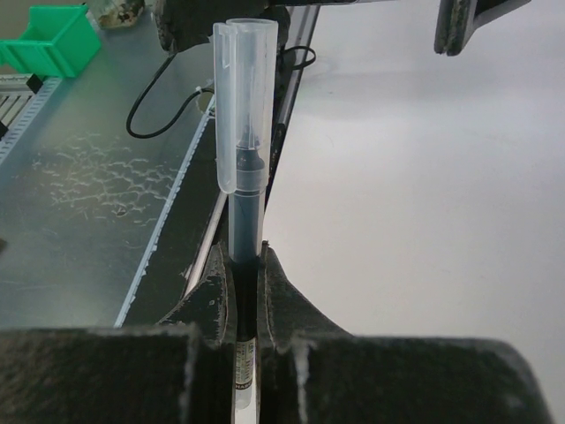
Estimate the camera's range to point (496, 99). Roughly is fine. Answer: 499 mm
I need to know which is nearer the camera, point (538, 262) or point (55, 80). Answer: Point (538, 262)
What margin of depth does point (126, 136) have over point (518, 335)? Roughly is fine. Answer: 229 mm
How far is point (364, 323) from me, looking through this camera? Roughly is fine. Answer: 371 mm
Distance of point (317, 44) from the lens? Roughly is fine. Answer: 628 mm
